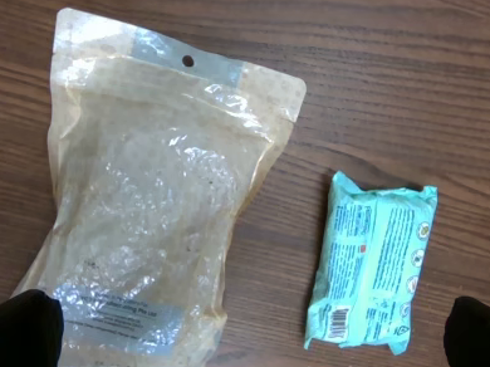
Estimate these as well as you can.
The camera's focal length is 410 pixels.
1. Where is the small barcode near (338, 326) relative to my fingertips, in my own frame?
Right: 6 cm, down: 15 cm, forward: 14 cm.
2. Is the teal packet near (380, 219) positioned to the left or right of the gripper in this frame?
Right.
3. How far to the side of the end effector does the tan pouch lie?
Left: 4 cm.
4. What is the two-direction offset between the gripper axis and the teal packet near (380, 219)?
Right: 9 cm, down: 8 cm.
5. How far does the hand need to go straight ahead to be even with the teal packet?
16 cm.
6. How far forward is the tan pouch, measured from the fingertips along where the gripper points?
17 cm.
